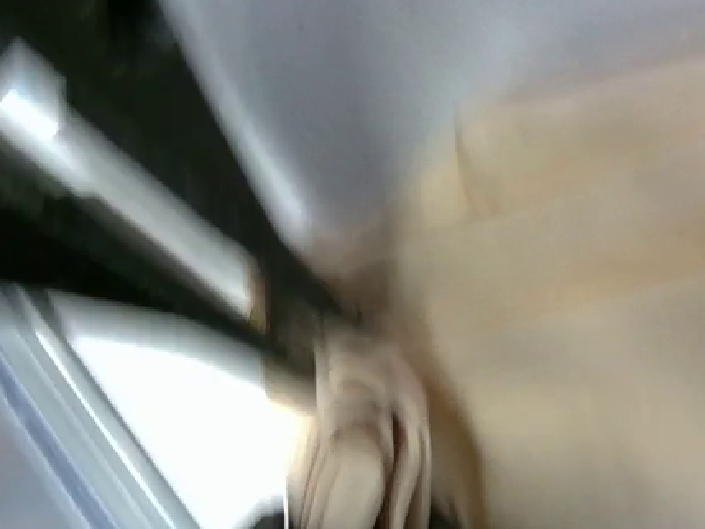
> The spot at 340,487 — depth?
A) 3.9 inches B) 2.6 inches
A) 3.9 inches
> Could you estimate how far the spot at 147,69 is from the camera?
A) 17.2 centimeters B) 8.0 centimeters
B) 8.0 centimeters
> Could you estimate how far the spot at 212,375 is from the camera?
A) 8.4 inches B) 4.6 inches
A) 8.4 inches
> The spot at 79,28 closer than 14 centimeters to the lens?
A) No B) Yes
B) Yes
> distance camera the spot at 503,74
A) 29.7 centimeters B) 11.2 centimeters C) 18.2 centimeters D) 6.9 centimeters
B) 11.2 centimeters
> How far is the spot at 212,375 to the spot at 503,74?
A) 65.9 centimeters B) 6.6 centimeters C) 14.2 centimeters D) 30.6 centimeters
C) 14.2 centimeters
